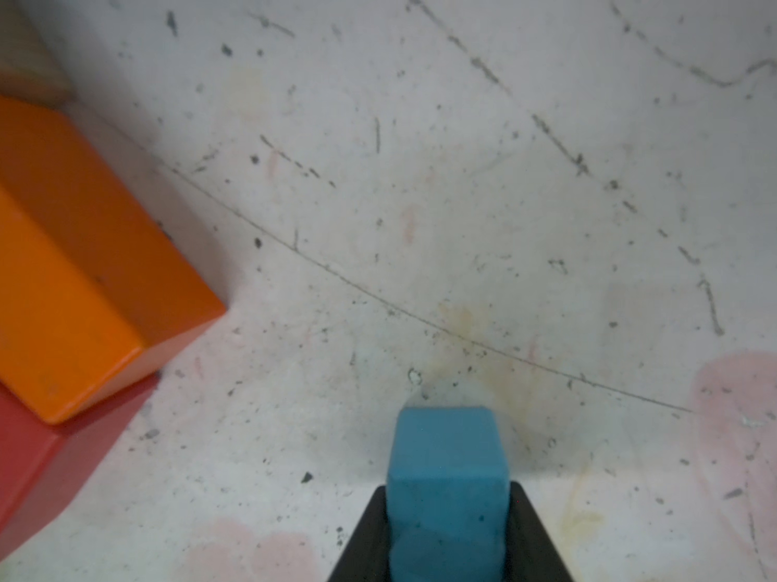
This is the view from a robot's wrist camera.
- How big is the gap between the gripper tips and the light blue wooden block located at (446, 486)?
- roughly 2.1 centimeters
